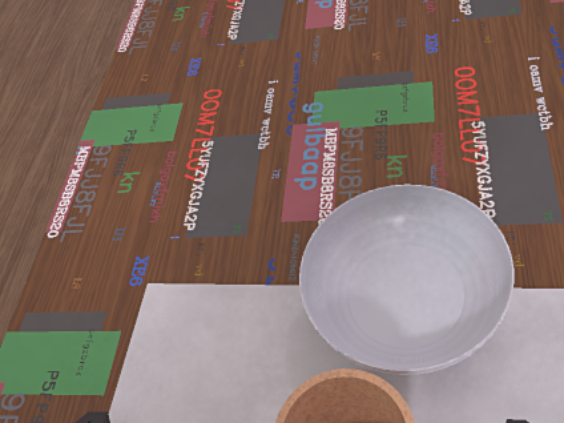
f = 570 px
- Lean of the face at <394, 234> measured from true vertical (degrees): 58
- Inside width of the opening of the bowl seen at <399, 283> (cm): 15.4
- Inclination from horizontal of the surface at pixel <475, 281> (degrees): 33
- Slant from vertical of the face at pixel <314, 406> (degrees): 6
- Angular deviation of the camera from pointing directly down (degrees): 38
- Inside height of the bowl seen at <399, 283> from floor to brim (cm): 4.1
